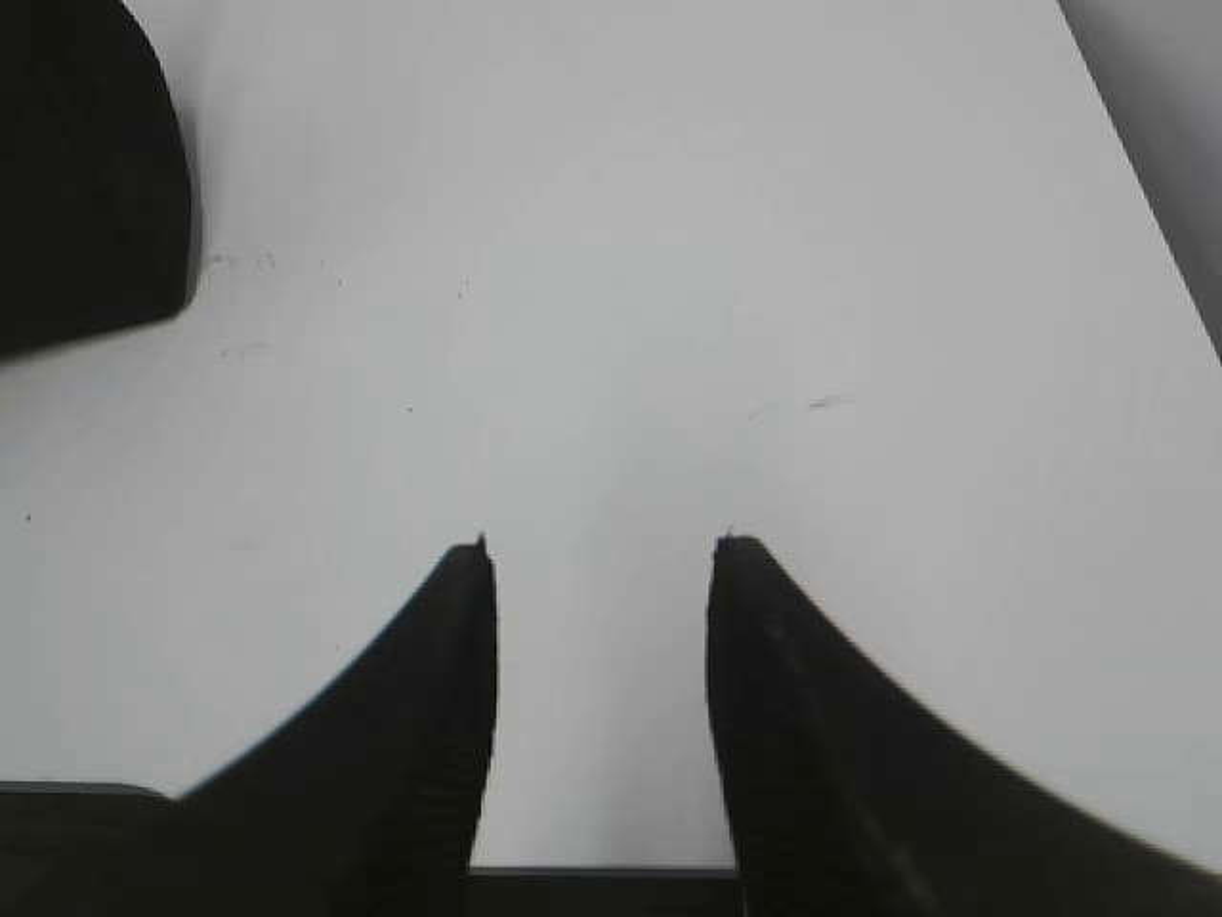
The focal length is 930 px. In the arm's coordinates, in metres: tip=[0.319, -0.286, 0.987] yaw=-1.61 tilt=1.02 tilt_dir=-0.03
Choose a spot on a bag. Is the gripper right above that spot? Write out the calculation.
Bag: at (77, 172)
Spot straight below the gripper: (613, 882)
Error right in the image ≈ -0.197 m
Error up in the image ≈ 0.235 m
Image right, in the arm's axes = (cos(yaw), sin(yaw)) = (cos(-1.61), sin(-1.61)) = (-0.039, -0.999)
Image up, in the arm's axes = (-sin(yaw), cos(yaw)) = (0.999, -0.039)
Move = error right × image right + error up × image up = -0.197 × (-0.039, -0.999) + 0.235 × (0.999, -0.039) = (0.242, 0.188) m
New position = tip + move = (0.319, -0.286) + (0.242, 0.188) = (0.561, -0.098) m
Distance to move = √(0.242² + 0.188²) = 0.306 m
Lined up (within 0.02 m)? 0.306 ≥ 0.02, so no
